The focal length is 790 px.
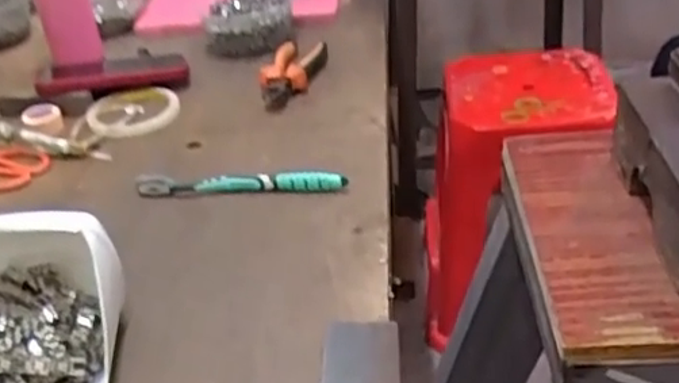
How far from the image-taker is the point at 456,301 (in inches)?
59.56

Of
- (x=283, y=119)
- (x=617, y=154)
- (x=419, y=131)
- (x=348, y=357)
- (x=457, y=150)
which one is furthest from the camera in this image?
(x=419, y=131)

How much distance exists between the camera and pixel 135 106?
852 mm

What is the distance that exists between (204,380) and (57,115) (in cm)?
42.5

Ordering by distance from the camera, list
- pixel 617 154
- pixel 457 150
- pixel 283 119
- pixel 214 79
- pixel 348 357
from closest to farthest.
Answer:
pixel 348 357
pixel 617 154
pixel 283 119
pixel 214 79
pixel 457 150

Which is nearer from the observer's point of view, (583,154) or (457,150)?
(583,154)

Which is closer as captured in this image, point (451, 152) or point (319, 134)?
point (319, 134)

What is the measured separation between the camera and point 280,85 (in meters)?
0.842

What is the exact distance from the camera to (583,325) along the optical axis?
57.6 centimetres

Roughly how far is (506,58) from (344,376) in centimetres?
114.6

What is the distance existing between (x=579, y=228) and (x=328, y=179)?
21.5 centimetres

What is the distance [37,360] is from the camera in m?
0.489

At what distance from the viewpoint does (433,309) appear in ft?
4.961

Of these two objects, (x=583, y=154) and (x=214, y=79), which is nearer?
(x=583, y=154)

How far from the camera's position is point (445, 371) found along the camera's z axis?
978 mm

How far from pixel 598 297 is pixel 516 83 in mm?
896

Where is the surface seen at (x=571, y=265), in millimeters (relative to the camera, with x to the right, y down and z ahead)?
(183, 59, 630)

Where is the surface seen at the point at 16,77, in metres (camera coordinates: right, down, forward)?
(-0.385, -0.136, 0.933)

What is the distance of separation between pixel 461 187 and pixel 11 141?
84.1 centimetres

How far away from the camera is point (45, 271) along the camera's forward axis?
550 mm

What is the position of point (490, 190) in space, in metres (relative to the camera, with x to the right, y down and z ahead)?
(0.267, -0.002, 1.409)

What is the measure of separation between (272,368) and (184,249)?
15.9 cm

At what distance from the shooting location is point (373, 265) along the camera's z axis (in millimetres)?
598
